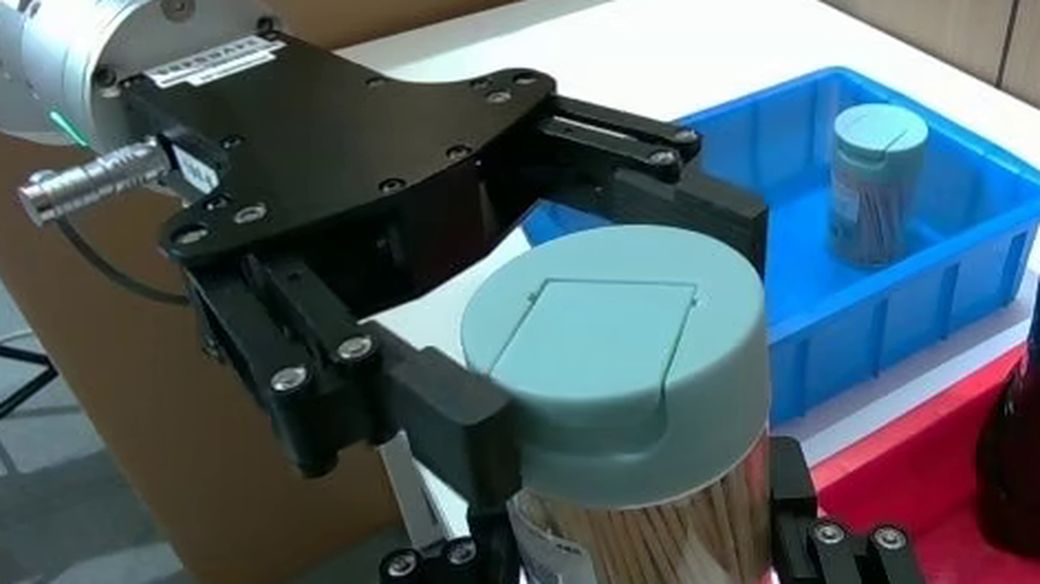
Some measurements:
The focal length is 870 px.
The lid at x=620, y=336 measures 4.0 centimetres across.
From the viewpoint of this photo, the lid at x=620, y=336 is 12.1 centimetres away.
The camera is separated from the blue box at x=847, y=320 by 38.8 centimetres.
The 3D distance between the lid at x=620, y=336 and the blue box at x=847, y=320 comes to 28.7 centimetres.
